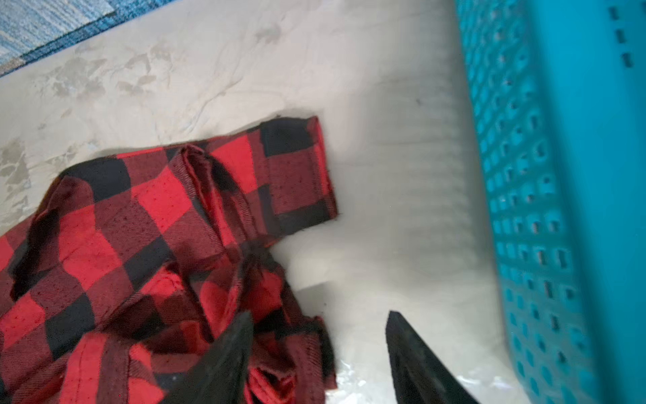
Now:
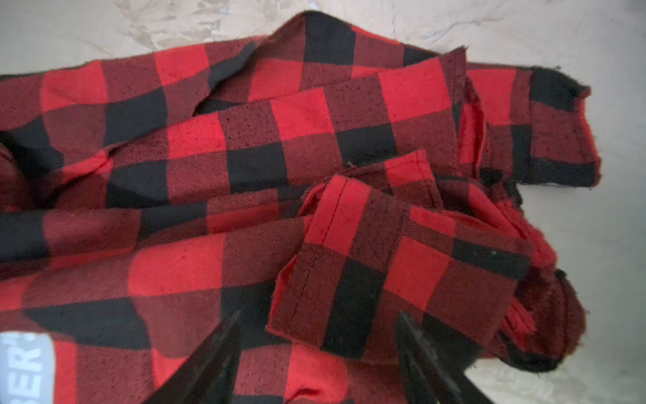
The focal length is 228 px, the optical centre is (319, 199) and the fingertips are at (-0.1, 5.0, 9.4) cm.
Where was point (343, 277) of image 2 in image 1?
out of view
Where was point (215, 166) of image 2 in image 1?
[36, 342]
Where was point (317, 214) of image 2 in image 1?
[65, 387]
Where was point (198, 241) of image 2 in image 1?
out of view
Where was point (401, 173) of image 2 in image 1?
[160, 291]
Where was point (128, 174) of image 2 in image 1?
out of view
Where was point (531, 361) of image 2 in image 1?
out of view
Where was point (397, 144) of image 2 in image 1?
[172, 251]
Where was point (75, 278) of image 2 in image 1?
out of view
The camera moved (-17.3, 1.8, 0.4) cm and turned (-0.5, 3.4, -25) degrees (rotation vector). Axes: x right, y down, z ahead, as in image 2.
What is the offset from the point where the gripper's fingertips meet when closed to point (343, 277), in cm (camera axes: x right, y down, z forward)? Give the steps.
In image 1: out of view, so can't triangulate
Depth ≈ 10.8 cm
Right of the camera ≈ 1.1 cm
Down from the camera ≈ 3.5 cm
From the fingertips = (right, down, depth) − fingertips = (1.1, 3.5, 10.8) − (-0.1, 5.0, 9.4) = (1.2, -1.5, 1.4) cm
If I closed now, would that point be between the fingertips? no
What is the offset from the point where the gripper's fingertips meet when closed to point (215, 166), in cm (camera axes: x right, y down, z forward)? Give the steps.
In image 1: (36, 342)
Lens distortion: small
Corrected for the turn = (36, 342) rotated by (0.5, -3.4, 25) degrees = (-38, 205)
Shift in x = -38 − 215 = -253 px
Pixels from centre = -38 − 319 = -357 px
Depth = (focal length × move right − pixels from centre × move ahead) ÷ shift = (228 × (-17.3) − (-357) × 0.4) ÷ (-253) = (-3944.4 − (-142.8)) ÷ (-253) = -3801.6 ÷ (-253) = 15.0 cm
Right of the camera ≈ -6.8 cm
Down from the camera ≈ -2.0 cm
From the fingertips = (right, down, depth) − fingertips = (-6.8, -2.0, 15.0) − (-0.1, 5.0, 9.4) = (-6.7, -7.0, 5.6) cm
If I closed now, would that point be between the fingertips? no
